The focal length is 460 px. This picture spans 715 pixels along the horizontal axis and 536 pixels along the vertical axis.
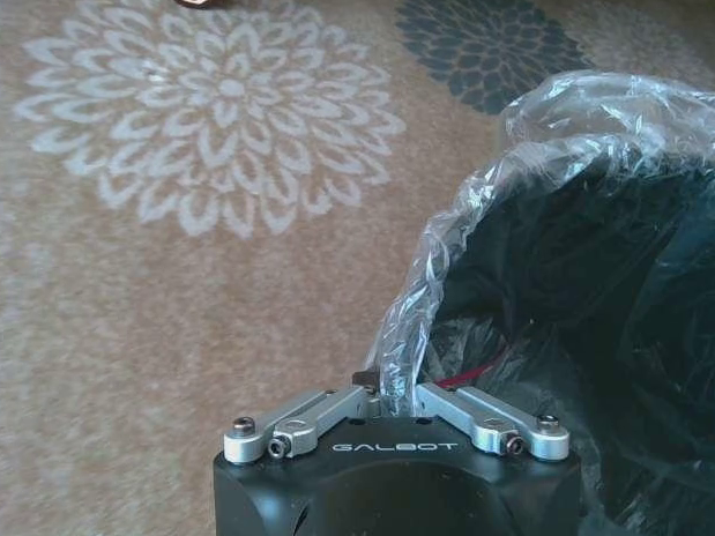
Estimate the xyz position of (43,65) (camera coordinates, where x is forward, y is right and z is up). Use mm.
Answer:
(514, -357, 230)

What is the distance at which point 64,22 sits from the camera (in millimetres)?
552

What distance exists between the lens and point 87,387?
0.372m

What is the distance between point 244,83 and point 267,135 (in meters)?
0.089

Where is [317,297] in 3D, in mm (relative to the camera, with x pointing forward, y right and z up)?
(465, -41, -30)

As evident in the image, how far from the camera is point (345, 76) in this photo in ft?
2.088

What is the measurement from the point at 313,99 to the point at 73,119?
0.917 feet

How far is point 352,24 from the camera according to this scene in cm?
69.8

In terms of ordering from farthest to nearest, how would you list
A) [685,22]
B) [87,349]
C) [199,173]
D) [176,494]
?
[685,22]
[199,173]
[87,349]
[176,494]

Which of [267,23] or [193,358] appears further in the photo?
[267,23]

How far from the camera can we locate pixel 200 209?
47.8 cm

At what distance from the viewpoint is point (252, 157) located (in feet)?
1.732

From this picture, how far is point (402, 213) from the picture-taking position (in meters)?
0.546

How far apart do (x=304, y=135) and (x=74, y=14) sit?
0.322m

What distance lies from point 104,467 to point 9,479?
0.062 m

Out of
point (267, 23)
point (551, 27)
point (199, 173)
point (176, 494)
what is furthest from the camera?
point (551, 27)

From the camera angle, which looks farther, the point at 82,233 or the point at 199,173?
the point at 199,173

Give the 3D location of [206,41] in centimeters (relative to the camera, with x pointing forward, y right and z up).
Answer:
(60.0, -20.0, 30.0)

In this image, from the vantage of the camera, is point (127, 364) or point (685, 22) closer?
point (127, 364)

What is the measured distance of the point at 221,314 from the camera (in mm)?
430

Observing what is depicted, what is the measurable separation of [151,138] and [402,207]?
0.970ft

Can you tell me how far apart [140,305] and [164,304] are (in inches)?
0.82

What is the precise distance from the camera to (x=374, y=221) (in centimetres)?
53.0
